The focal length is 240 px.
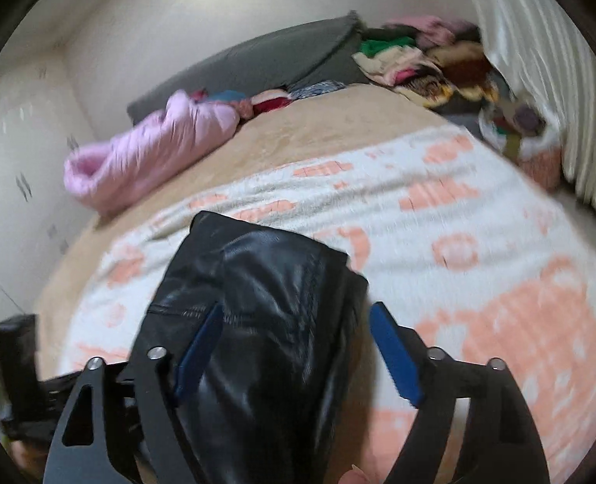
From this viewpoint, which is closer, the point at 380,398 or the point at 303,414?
the point at 303,414

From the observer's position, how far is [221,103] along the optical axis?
113.6cm

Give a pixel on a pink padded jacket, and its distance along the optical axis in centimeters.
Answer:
(143, 153), 78.1 centimeters

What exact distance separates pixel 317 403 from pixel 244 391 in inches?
1.91

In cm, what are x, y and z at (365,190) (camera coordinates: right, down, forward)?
(11.6, -8.8, 39.1)

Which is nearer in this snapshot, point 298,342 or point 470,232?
point 298,342

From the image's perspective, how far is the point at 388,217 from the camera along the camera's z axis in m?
0.334

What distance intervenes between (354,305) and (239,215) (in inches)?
13.16

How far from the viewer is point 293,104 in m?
1.342

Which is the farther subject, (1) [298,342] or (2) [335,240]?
(2) [335,240]

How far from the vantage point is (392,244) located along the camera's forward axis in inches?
11.66

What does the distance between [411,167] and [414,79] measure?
113.0cm

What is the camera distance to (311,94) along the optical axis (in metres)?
1.439

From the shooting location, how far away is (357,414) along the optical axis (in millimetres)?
163

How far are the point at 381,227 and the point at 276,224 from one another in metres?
0.173

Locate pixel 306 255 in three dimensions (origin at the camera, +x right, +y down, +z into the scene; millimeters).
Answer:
(7, 11, 197)

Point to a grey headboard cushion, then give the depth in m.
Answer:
(259, 56), 1.428 m

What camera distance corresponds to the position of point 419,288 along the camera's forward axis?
0.237m

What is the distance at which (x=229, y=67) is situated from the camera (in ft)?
4.858
